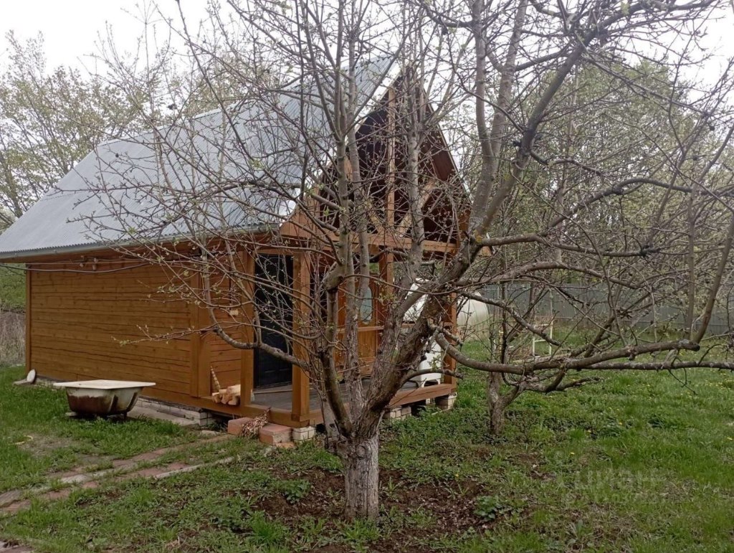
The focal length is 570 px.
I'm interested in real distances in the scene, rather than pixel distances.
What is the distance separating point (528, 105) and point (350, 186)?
1854 millimetres

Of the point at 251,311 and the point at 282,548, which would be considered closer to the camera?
the point at 282,548

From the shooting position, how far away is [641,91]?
327 centimetres

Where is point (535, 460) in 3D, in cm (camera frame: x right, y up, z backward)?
(174, -191, -590)

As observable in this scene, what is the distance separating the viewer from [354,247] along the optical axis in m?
5.38

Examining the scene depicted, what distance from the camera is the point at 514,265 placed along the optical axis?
4801 mm

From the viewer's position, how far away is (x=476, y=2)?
11.3ft

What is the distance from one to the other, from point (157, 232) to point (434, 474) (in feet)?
12.4

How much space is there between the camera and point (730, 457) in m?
5.98

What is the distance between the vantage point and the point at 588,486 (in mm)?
5043

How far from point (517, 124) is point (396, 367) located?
5.62 ft

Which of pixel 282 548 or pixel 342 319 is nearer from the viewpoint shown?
pixel 282 548

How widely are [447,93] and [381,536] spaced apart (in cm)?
322

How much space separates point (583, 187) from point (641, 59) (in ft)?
6.59

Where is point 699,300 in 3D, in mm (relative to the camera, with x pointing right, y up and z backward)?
(2747, -201, -4703)

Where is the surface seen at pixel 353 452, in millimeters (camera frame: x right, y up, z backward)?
(-102, -1287, -4168)

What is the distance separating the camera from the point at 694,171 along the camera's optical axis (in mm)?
3816

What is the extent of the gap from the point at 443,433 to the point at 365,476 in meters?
2.96

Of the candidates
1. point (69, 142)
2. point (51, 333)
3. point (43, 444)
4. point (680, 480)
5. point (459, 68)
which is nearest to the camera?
point (459, 68)

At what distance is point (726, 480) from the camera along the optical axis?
5.29 meters

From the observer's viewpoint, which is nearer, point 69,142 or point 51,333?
point 51,333

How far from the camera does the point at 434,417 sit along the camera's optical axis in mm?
7820

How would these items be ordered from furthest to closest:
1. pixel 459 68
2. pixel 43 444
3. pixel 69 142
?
pixel 69 142, pixel 43 444, pixel 459 68
